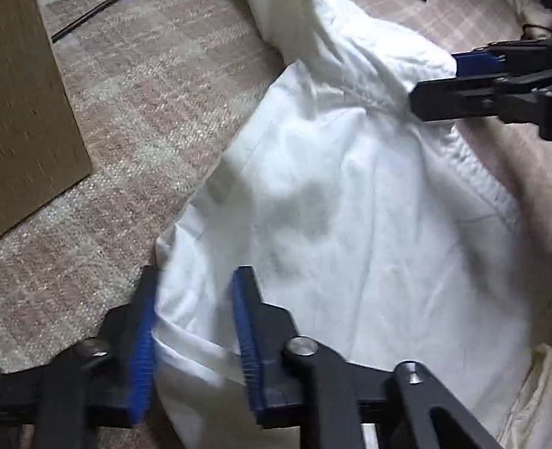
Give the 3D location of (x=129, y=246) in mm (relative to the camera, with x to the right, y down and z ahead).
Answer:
(-47, 8, 111)

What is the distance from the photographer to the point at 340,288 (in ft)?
0.39

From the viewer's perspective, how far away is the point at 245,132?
0.12 metres

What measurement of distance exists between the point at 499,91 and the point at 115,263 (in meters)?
0.17

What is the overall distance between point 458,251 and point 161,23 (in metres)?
0.17

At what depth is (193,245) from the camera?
11.2cm

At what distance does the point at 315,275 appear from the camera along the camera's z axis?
118mm

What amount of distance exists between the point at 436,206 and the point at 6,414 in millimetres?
168

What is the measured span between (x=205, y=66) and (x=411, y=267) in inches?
4.64

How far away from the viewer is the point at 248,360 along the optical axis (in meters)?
0.08

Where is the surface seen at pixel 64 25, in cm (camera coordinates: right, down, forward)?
(-9.2, -8.8, 12.5)

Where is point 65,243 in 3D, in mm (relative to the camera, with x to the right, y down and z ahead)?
(-67, 8, 104)

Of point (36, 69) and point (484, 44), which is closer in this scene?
point (36, 69)

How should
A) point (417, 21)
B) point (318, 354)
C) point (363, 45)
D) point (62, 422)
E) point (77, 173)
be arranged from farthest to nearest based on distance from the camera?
point (417, 21) → point (363, 45) → point (77, 173) → point (318, 354) → point (62, 422)

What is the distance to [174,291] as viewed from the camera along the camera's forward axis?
4.08 inches

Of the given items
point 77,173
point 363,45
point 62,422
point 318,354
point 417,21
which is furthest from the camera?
point 417,21

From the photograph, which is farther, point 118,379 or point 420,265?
point 420,265

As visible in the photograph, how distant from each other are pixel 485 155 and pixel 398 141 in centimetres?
7.9

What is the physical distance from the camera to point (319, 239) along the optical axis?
4.74 inches

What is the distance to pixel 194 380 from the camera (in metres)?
0.09

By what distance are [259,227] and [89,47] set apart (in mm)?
105

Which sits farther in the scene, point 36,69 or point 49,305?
point 49,305

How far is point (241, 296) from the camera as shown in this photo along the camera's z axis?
0.325 ft
